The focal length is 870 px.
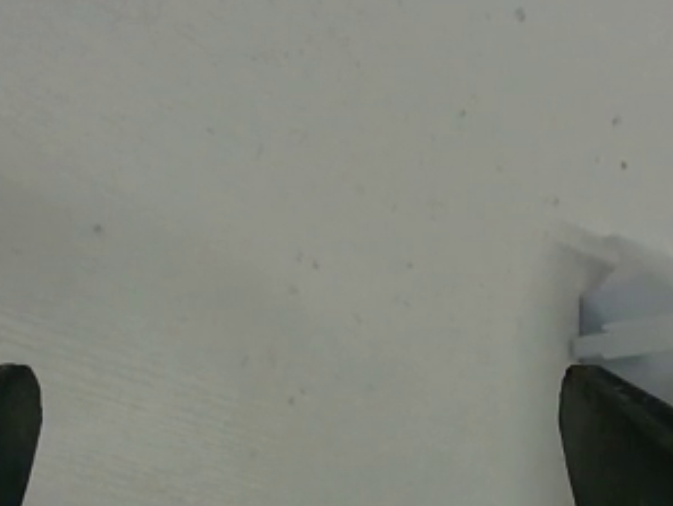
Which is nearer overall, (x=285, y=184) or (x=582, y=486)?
(x=582, y=486)

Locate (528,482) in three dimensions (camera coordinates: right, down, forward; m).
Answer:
(0.092, 0.110, 0.415)

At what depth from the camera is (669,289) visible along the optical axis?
513 millimetres

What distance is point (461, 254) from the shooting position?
419mm

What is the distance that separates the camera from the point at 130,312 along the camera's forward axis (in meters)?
0.32

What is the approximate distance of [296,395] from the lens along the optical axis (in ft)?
1.15

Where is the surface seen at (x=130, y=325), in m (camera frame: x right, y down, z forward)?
(-0.074, 0.026, 0.314)

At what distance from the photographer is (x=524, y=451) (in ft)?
1.37

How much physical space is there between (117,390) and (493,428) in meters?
0.19

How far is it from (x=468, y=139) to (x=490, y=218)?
4.1 cm

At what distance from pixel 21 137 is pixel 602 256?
0.32 m

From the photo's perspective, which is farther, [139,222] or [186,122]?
[186,122]

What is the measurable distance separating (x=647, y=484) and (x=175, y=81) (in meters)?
0.28

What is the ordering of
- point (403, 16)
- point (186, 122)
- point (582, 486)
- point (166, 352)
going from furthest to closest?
point (403, 16) > point (186, 122) > point (166, 352) > point (582, 486)

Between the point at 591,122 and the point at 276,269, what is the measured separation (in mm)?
238

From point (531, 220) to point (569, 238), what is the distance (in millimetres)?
29

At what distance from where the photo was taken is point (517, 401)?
0.42 meters

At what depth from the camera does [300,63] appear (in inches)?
15.13

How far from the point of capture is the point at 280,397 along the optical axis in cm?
34.5

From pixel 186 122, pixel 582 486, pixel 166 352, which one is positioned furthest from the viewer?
pixel 186 122

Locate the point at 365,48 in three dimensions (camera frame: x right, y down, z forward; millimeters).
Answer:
(14, -95, 409)

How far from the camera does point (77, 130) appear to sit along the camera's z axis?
0.32 meters

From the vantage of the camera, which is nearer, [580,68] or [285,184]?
[285,184]
